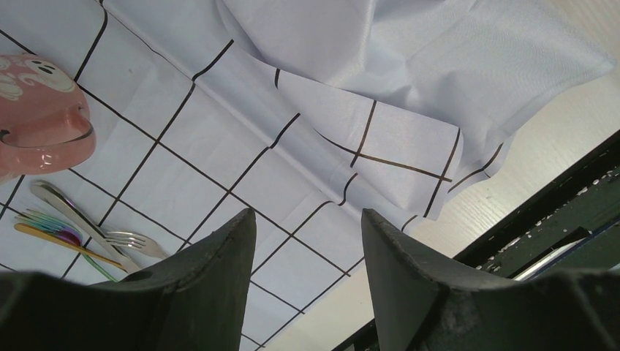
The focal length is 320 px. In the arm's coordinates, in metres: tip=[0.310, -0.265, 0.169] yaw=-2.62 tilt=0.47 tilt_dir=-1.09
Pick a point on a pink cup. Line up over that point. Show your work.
Pink cup: pixel (37, 138)
Going straight down, the gripper lands at: (306, 128)
Offset right in the picture ~ -0.190 m
Offset up in the picture ~ 0.014 m, after correcting for the viewing angle (in raw pixels, the point is below the landing spot)
Picture right, in the arm's axes = (cos(yaw), sin(yaw)) = (cos(-2.62), sin(-2.62)) = (-0.867, -0.498)
Picture up, in the arm's axes = (-sin(yaw), cos(yaw)) = (0.498, -0.867)
Move = offset right * picture right + offset up * picture up = -0.190 * (-0.867, -0.498) + 0.014 * (0.498, -0.867) = (0.172, 0.082) m
Goal = tip + move = (0.310, -0.265) + (0.172, 0.082) = (0.482, -0.183) m
Length of the move = sqrt(0.172**2 + 0.082**2) = 0.191 m
Lined up to begin with (within 0.02 m)? 0.191 >= 0.02, so no
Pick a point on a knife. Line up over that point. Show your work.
Knife: pixel (44, 190)
Going straight down, the gripper lands at: (306, 128)
Offset right in the picture ~ -0.264 m
Offset up in the picture ~ -0.060 m
Picture right, in the arm's axes = (cos(yaw), sin(yaw)) = (cos(-2.62), sin(-2.62)) = (-0.867, -0.498)
Picture up, in the arm's axes = (-sin(yaw), cos(yaw)) = (0.498, -0.867)
Move = offset right * picture right + offset up * picture up = -0.264 * (-0.867, -0.498) + (-0.060) * (0.498, -0.867) = (0.199, 0.183) m
Goal = tip + move = (0.310, -0.265) + (0.199, 0.183) = (0.509, -0.082) m
Length of the move = sqrt(0.199**2 + 0.183**2) = 0.270 m
Lined up to begin with (within 0.02 m)? 0.270 >= 0.02, so no
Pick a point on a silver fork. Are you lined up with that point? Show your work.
Silver fork: pixel (123, 239)
Going straight down, the gripper lands at: (306, 128)
Offset right in the picture ~ -0.200 m
Offset up in the picture ~ -0.121 m
Picture right, in the arm's axes = (cos(yaw), sin(yaw)) = (cos(-2.62), sin(-2.62)) = (-0.867, -0.498)
Picture up, in the arm's axes = (-sin(yaw), cos(yaw)) = (0.498, -0.867)
Move = offset right * picture right + offset up * picture up = -0.200 * (-0.867, -0.498) + (-0.121) * (0.498, -0.867) = (0.113, 0.205) m
Goal = tip + move = (0.310, -0.265) + (0.113, 0.205) = (0.423, -0.060) m
Length of the move = sqrt(0.113**2 + 0.205**2) = 0.234 m
Lined up (within 0.02 m)? 0.234 >= 0.02, so no
